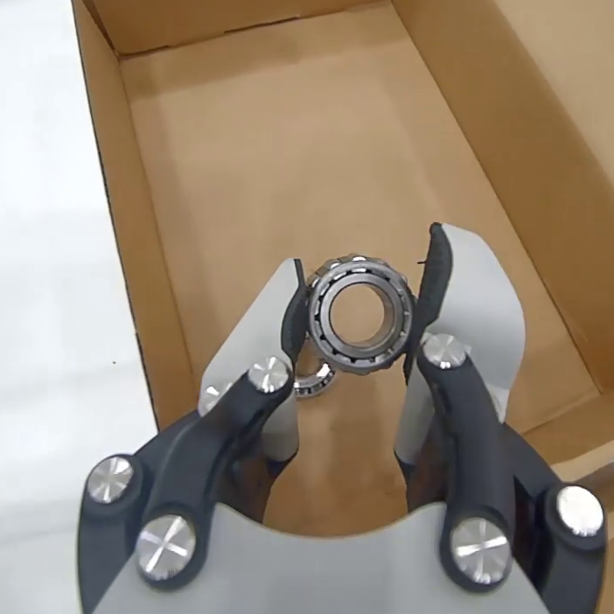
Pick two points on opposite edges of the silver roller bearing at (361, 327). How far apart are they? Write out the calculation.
Physical size ≈ 3.4 cm
Edges: (361, 256), (361, 373)
Size in the image = 373 - 256 = 117 px
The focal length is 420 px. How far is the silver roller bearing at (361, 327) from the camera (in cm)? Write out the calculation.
Distance = focal length · physical size / size in the image = 420 · 3.4 / 117 = 12.2 cm
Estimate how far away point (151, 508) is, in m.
0.063
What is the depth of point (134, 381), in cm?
21.0
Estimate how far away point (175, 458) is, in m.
0.070
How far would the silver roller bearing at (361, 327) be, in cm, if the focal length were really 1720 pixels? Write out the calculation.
Distance = focal length · physical size / size in the image = 1720 · 3.4 / 117 = 50.0 cm
